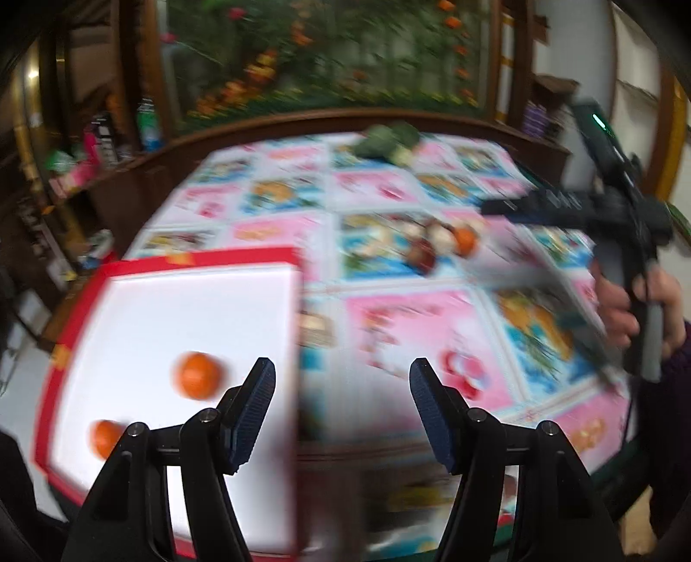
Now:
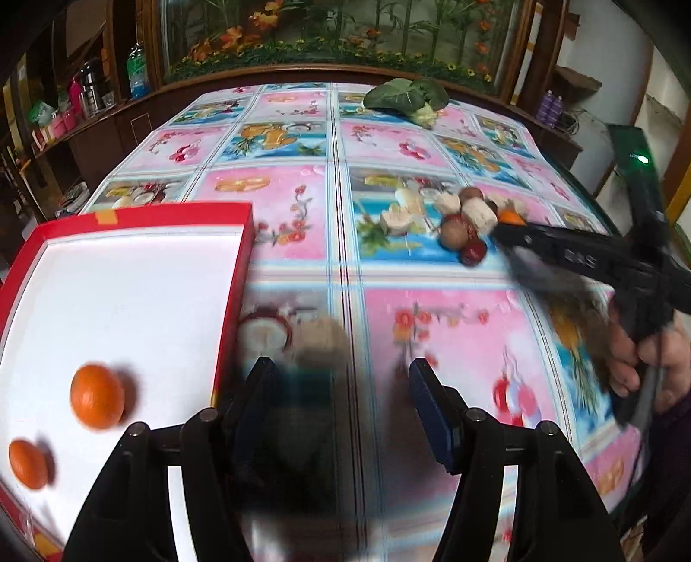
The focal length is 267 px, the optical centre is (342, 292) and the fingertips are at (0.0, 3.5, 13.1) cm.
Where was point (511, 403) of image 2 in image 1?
[459, 369]
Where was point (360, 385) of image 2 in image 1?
[345, 359]
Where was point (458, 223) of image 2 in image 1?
[418, 246]
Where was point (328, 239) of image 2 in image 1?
[321, 268]
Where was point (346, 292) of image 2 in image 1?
[334, 301]
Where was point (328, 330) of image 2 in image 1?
[321, 327]
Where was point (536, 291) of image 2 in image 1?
[486, 288]
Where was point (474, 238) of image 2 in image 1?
[430, 256]
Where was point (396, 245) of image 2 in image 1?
[369, 267]
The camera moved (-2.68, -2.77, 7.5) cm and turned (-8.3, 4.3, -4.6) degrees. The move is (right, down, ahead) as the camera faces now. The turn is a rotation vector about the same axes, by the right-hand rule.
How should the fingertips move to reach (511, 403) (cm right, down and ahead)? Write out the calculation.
Match in image 1: (459, 369)
Lens distortion: too large to triangulate
Depth ≈ 12.3 cm
Right of the camera ≈ 9.9 cm
Down from the camera ≈ 6.5 cm
From the fingertips = (right, down, depth) - fingertips = (9.9, 6.5, 12.3) - (0.0, 3.5, 13.1) = (9.9, 3.0, -0.8) cm
Between the fingers? no
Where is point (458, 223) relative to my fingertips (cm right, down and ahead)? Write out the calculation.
Match in image 1: (418, 246)
Lens distortion: too large to triangulate
Depth ≈ 18.2 cm
Right of the camera ≈ 8.7 cm
Down from the camera ≈ -5.2 cm
From the fingertips = (right, down, depth) - fingertips = (8.7, -5.2, 18.2) - (0.0, 3.5, 13.1) = (8.7, -8.7, 5.1) cm
Between the fingers? no
